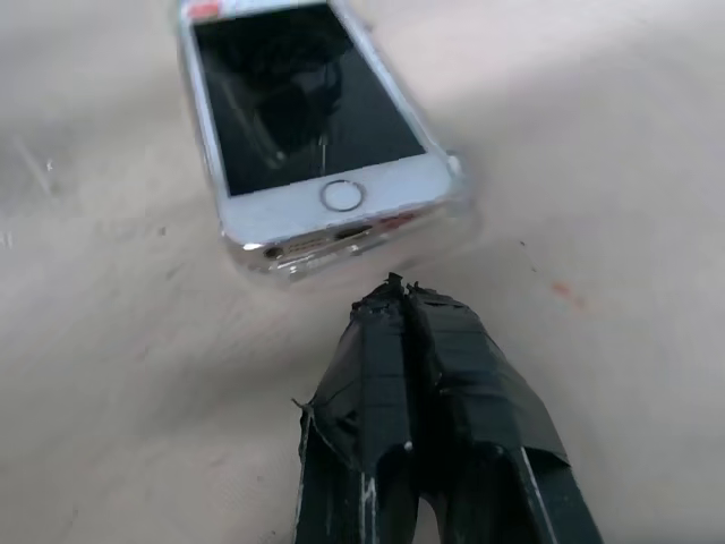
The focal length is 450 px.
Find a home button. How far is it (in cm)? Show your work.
Pixel: (341, 195)
Endpoints: (321, 196), (363, 196)
Size in pixels = 363 - 321 = 42 px
Physical size ≈ 1.1 cm
Depth = focal length × physical size / size in pixels = 450 × 1.1 / 42 = 11.8 cm
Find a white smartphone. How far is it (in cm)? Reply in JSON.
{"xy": [300, 204], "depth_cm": 11.9}
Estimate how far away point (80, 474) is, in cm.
9.4
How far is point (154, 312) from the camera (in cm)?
11.4
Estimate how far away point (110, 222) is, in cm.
13.0
